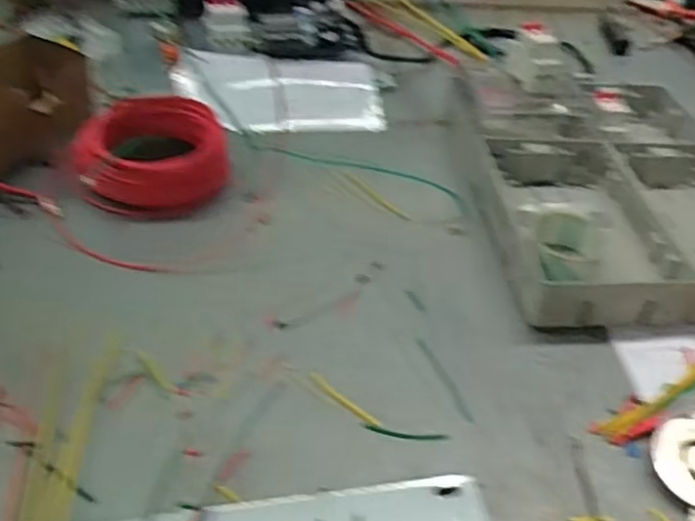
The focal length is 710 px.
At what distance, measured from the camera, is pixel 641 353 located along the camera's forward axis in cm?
70.5

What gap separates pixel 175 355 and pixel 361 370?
0.174 m

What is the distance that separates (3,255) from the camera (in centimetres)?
78.7

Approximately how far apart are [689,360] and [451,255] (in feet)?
0.919

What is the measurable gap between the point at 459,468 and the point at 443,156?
0.562 metres

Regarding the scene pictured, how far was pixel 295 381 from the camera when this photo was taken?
1.979ft

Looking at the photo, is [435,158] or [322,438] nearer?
[322,438]

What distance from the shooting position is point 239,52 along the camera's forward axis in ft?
3.882

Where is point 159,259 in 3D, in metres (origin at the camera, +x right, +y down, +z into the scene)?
(-0.208, -0.001, 0.807)

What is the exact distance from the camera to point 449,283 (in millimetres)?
782

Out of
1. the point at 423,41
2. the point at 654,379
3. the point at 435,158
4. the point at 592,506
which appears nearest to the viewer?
the point at 592,506

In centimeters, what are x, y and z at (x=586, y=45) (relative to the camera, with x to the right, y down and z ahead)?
(45.7, -41.1, 134.8)

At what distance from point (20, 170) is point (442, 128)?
576mm

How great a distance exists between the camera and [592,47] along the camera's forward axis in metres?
1.340

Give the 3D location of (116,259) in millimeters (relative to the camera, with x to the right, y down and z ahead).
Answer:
(-253, -1, 800)

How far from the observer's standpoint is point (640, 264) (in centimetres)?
79.1

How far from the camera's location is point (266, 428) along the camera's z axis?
1.883ft

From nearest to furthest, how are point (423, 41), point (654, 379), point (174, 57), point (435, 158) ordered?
point (654, 379), point (435, 158), point (174, 57), point (423, 41)

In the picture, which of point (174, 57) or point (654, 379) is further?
point (174, 57)

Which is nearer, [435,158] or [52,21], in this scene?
[435,158]

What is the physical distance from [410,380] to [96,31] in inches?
35.66

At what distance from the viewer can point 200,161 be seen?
3.001 feet

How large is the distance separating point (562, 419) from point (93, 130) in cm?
64.5
